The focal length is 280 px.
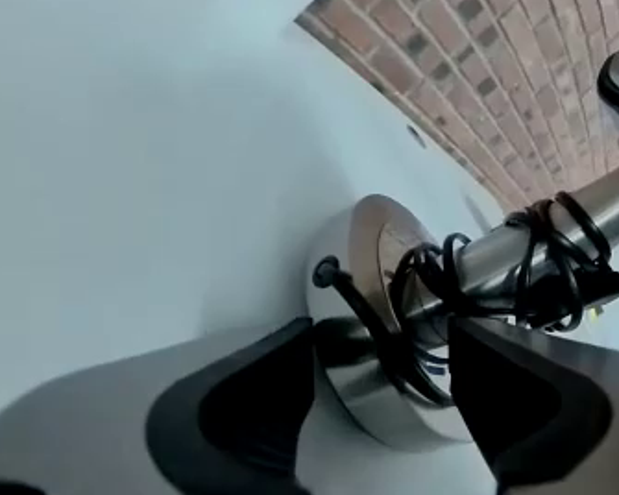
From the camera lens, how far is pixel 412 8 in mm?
322

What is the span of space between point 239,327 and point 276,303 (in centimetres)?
2.4

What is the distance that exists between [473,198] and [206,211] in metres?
0.559

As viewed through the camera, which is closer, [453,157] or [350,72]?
[350,72]

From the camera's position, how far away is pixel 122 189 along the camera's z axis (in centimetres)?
12.2

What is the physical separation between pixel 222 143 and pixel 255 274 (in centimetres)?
8.6

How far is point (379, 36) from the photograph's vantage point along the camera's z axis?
37.0 cm

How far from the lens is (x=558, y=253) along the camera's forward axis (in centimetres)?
8.8

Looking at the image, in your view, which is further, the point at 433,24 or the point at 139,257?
the point at 433,24

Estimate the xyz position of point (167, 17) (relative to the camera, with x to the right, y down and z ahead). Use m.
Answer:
(-0.129, -0.176, 0.179)

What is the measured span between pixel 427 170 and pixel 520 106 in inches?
14.74

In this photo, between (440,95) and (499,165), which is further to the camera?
(499,165)

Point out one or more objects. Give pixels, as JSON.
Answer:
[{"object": "black cord", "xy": [542, 261]}]

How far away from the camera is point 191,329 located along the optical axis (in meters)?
0.119

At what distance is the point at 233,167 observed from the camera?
0.170 meters

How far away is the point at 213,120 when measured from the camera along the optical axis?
0.173 metres

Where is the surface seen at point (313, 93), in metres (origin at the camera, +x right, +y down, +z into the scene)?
(-0.002, -0.167, 0.278)

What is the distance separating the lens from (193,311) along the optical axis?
4.84 inches
